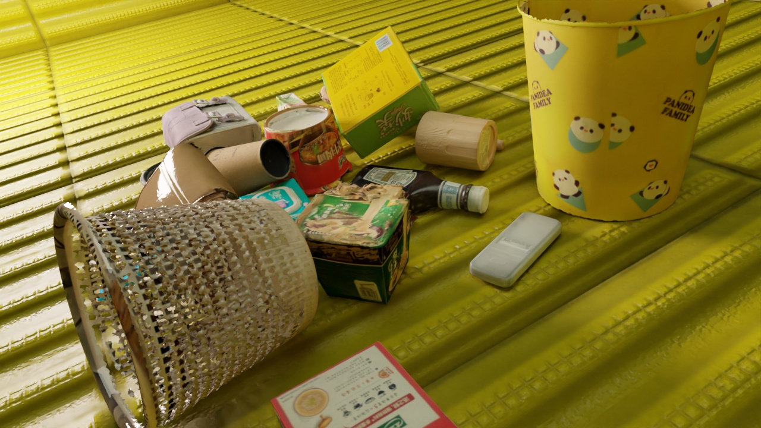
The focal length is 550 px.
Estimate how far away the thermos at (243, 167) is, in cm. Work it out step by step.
Opposite edges: (216, 168), (290, 155)
Real size parallel to the image plane ~ 11.4 cm
Size in the image = sqrt((290 - 216)**2 + (168 - 155)**2) = 75 px
Depth = focal length * real size / size in the image = 550 * 11.4 / 75 = 83.6 cm
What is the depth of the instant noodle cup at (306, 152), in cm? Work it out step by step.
Opposite edges: (274, 113), (326, 189)
Real size parallel to the image plane ~ 14.9 cm
Size in the image = sqrt((326 - 274)**2 + (189 - 113)**2) = 92 px
Depth = focal length * real size / size in the image = 550 * 14.9 / 92 = 89.1 cm
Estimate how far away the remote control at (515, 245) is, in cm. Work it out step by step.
Opposite edges: (484, 281), (548, 216)
Real size parallel to the image plane ~ 10.8 cm
Size in the image = sqrt((548 - 484)**2 + (281 - 216)**2) = 91 px
Depth = focal length * real size / size in the image = 550 * 10.8 / 91 = 65.3 cm
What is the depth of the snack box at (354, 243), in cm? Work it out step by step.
Opposite edges: (353, 184), (353, 298)
Real size parallel to the image plane ~ 13.1 cm
Size in the image = 298 - 184 = 114 px
Depth = focal length * real size / size in the image = 550 * 13.1 / 114 = 63.2 cm
